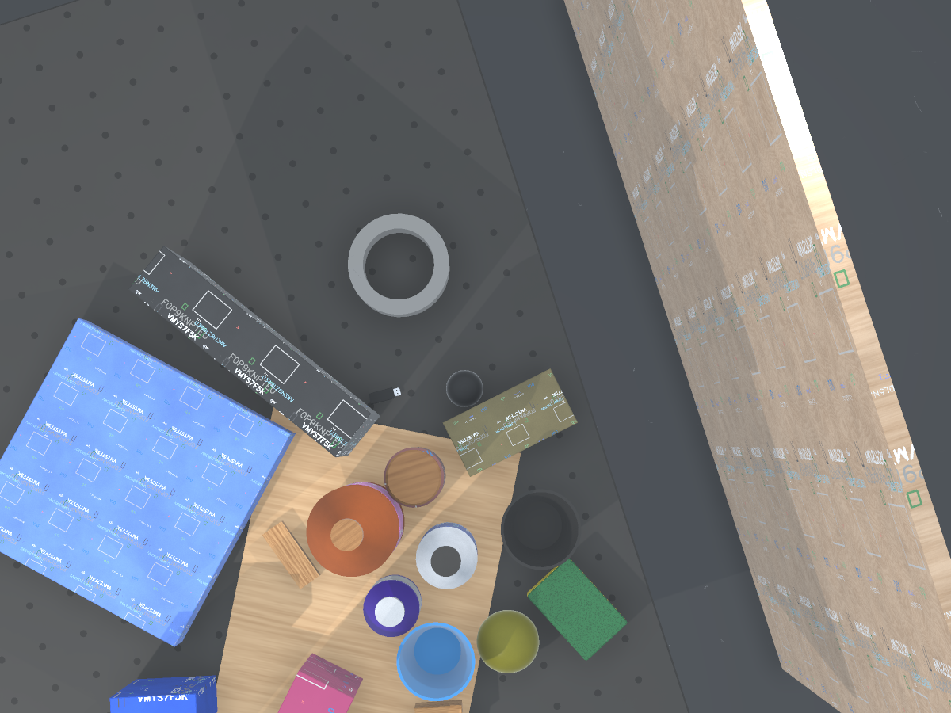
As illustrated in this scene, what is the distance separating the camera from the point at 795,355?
2.111 m

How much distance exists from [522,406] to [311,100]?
0.412 metres

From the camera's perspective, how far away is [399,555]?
2277mm

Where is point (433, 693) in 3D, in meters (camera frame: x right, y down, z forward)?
(-0.044, 0.349, 2.180)

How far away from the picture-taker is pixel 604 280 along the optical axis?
10.378 feet

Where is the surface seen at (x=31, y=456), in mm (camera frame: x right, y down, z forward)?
(-468, 106, 2220)

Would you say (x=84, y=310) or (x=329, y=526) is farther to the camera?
(x=84, y=310)

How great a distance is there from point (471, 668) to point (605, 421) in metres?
1.038

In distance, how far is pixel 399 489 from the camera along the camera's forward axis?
6.993 ft

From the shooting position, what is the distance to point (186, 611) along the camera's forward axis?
7.264 ft

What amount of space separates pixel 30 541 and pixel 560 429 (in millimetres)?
570

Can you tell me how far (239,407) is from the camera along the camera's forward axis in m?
2.223

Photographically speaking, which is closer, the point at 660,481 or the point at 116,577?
the point at 116,577

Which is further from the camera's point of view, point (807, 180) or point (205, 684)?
point (205, 684)

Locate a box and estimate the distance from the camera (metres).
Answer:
(509, 422), 2.211 metres

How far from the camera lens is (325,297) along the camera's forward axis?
2.290 meters

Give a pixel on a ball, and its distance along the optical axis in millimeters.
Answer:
(507, 641), 2207 millimeters

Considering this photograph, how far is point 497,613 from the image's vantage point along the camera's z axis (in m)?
2.234

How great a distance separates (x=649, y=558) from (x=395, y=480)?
1.085m
